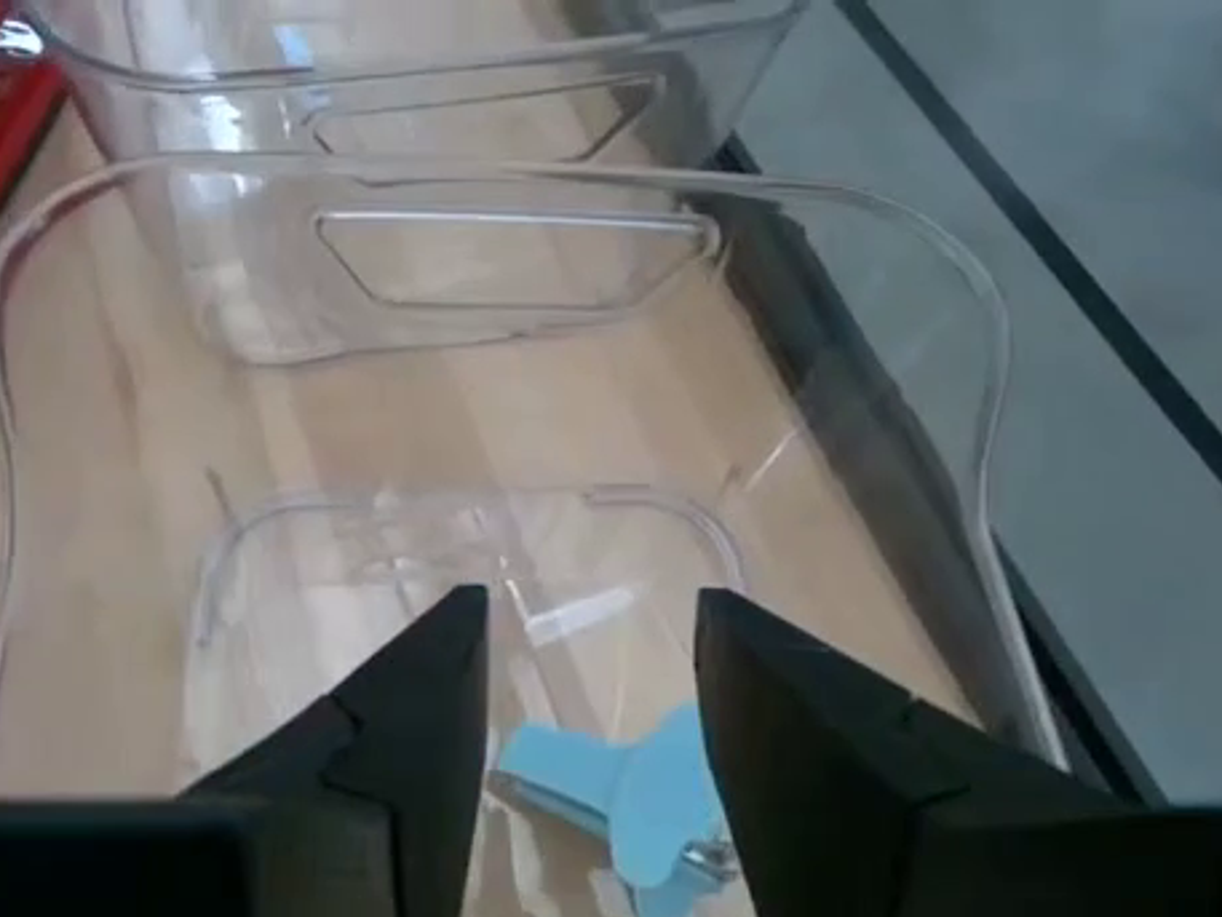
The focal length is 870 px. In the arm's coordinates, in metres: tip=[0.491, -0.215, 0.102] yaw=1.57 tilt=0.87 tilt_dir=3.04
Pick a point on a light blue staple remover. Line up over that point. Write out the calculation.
Light blue staple remover: at (635, 800)
Where the gripper would land: (519, 757)
Error right in the picture: about 0.020 m
Error up in the picture: about -0.011 m
Picture right, in the arm's axes = (cos(yaw), sin(yaw)) = (cos(1.57), sin(1.57)) = (0.001, 1.000)
Picture up, in the arm's axes = (-sin(yaw), cos(yaw)) = (-1.000, 0.001)
Move = error right * picture right + error up * picture up = 0.020 * (0.001, 1.000) + (-0.011) * (-1.000, 0.001) = (0.011, 0.020) m
Goal = tip + move = (0.491, -0.215) + (0.011, 0.020) = (0.502, -0.195) m
Distance to move = sqrt(0.011^2 + 0.020^2) = 0.023 m
Lined up already (within 0.02 m)? 0.023 >= 0.02, so no
